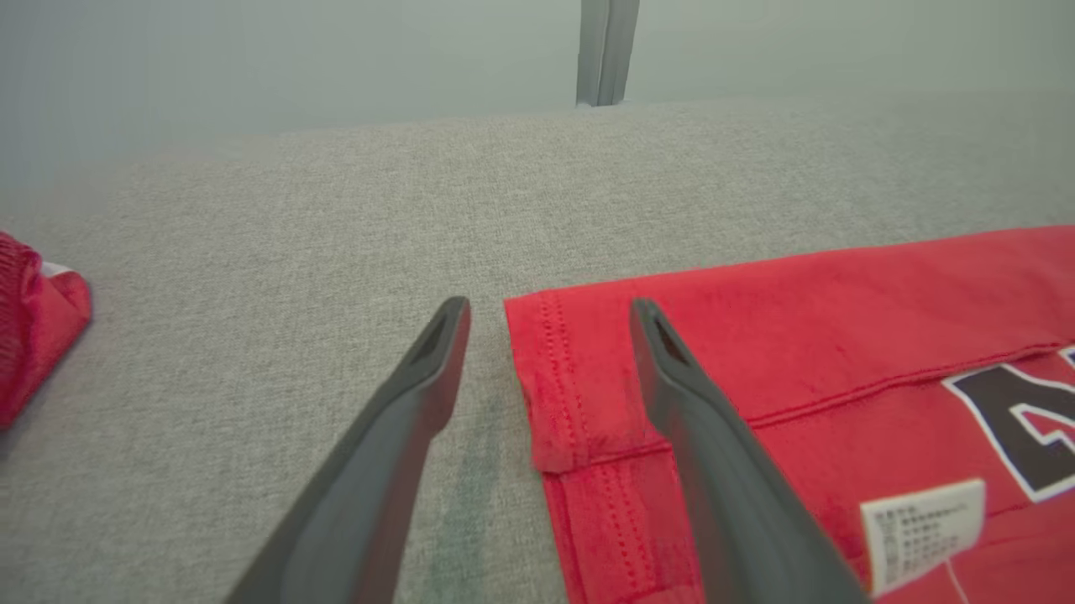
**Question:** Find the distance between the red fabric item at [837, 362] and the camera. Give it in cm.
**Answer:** 13.9 cm

